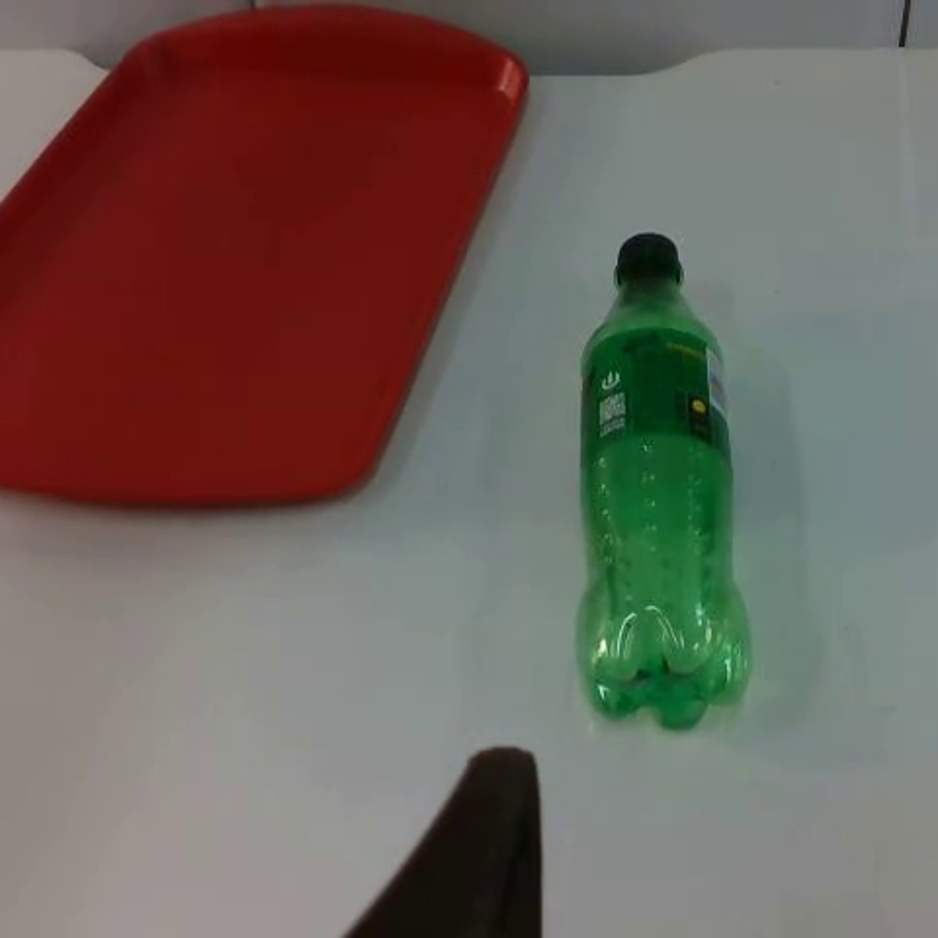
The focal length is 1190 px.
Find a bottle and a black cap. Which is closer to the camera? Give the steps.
Bottle: at (663, 624), depth ≈ 41.8 cm
Black cap: at (645, 255), depth ≈ 54.7 cm
Compare the depths: 41.8 < 54.7
Closer: bottle
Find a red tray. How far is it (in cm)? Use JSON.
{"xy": [208, 284], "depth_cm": 61.4}
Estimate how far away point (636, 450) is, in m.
0.444
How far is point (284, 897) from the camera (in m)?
0.404
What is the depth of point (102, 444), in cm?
54.5
